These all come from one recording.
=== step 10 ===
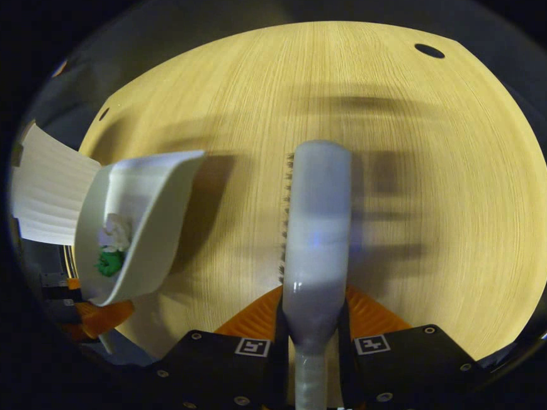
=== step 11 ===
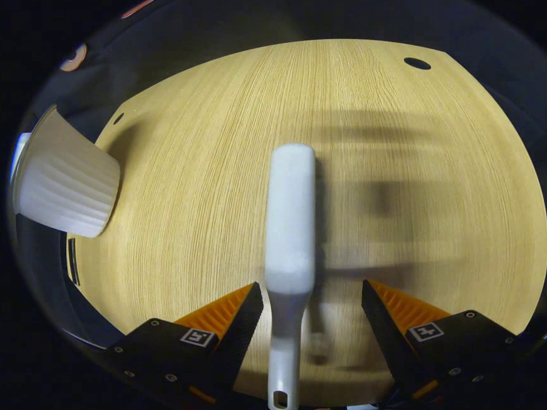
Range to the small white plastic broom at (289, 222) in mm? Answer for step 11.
137 millimeters.
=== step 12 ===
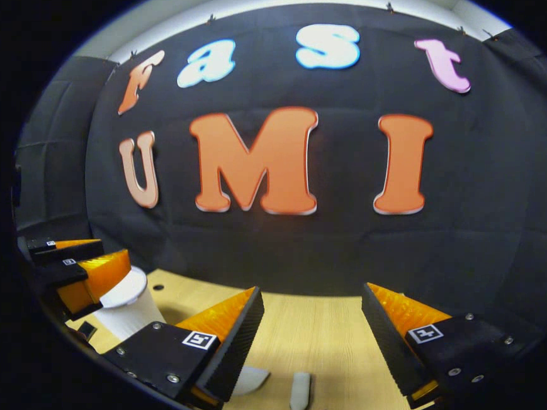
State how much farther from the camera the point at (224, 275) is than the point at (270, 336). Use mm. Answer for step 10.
94 millimeters.
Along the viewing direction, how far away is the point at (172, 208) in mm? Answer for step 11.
236 millimeters.
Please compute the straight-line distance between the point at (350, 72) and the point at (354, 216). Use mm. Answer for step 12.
306 millimeters.
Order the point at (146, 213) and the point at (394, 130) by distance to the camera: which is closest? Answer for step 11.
The point at (394, 130).
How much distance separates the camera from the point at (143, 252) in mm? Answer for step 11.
232 millimeters.
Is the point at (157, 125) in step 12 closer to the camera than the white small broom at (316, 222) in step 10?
No.
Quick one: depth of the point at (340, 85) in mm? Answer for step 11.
229 millimeters.
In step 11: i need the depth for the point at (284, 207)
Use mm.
141 millimeters.
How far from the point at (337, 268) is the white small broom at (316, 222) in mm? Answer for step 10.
30 millimeters.
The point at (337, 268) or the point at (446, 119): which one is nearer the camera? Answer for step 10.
The point at (337, 268).
